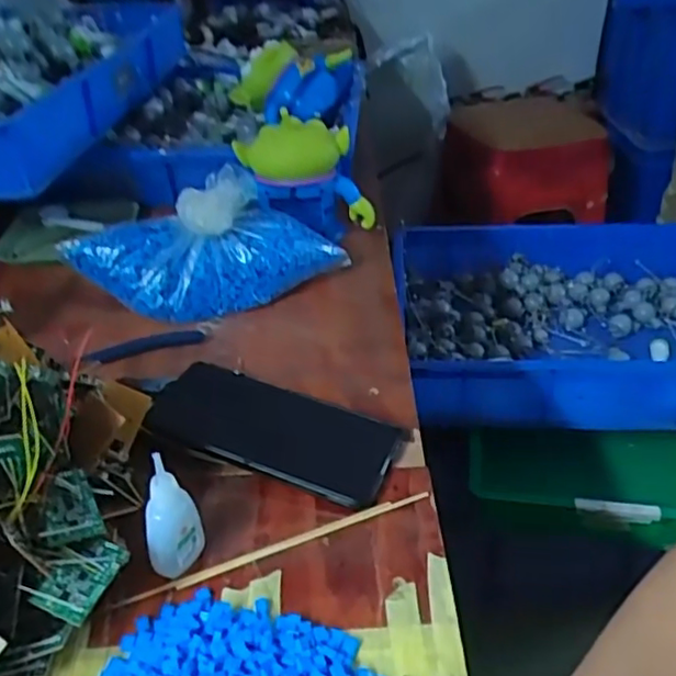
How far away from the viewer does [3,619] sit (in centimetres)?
35.6

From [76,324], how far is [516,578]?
79.3 centimetres

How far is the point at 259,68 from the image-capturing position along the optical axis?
1060 mm

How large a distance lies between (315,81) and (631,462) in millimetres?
756

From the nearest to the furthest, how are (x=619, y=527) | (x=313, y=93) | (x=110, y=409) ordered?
(x=110, y=409), (x=619, y=527), (x=313, y=93)

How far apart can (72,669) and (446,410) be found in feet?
2.255

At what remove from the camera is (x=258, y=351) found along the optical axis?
59.6 cm

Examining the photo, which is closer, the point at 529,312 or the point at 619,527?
the point at 619,527

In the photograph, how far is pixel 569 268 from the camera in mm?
1293

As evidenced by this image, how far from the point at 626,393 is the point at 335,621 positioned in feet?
2.268

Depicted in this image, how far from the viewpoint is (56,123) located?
2.654ft

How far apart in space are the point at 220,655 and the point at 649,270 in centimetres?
115.1

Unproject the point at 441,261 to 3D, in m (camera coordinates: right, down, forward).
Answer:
(0.201, -0.148, 1.323)

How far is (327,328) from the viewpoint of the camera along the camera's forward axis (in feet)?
2.062

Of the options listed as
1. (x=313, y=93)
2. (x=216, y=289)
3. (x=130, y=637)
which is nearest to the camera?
(x=130, y=637)

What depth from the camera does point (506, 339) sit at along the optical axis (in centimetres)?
112.3

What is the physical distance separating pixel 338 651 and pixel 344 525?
0.090 m

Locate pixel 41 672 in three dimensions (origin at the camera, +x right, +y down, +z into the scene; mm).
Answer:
(-156, 176, 358)

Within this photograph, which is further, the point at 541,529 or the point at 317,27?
the point at 317,27

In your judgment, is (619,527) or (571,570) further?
(571,570)

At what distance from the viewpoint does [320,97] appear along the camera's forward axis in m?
1.037

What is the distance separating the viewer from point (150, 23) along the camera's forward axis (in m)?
1.180

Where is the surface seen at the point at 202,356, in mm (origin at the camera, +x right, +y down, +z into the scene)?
(-121, 16, 607)
